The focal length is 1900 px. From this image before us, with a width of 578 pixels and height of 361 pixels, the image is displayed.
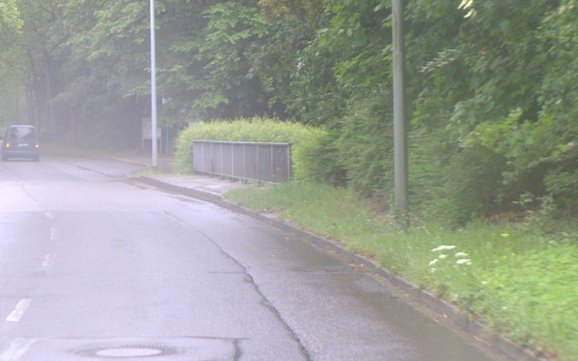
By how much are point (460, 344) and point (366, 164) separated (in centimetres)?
1770

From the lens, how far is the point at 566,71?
738 inches

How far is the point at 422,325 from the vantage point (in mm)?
14931

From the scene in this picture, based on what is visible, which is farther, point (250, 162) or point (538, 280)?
point (250, 162)

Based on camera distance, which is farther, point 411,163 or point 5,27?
point 5,27

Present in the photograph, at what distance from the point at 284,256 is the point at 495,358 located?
1011 centimetres

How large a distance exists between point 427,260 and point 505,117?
4128mm

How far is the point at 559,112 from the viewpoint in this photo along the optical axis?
71.6ft

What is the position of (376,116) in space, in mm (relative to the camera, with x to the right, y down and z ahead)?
(1376, -997, 29732)

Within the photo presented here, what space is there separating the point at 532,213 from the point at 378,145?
6.62m

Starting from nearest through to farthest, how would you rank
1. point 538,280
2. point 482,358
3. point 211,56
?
1. point 482,358
2. point 538,280
3. point 211,56

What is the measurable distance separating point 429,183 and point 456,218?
144 inches

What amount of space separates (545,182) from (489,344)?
9577mm

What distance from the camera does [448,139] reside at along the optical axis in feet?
87.8

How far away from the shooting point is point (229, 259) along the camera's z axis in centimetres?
2250

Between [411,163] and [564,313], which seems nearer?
[564,313]

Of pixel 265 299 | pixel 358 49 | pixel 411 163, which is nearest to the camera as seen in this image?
pixel 265 299

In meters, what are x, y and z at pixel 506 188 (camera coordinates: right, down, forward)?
(2.69, 0.09, 23.42)

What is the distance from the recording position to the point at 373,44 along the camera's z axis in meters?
34.0

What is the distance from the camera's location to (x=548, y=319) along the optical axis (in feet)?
41.7

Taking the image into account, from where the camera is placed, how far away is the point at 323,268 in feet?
68.9

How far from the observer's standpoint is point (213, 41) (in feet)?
205

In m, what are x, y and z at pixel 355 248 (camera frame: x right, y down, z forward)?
(0.83, 0.84, 23.66)
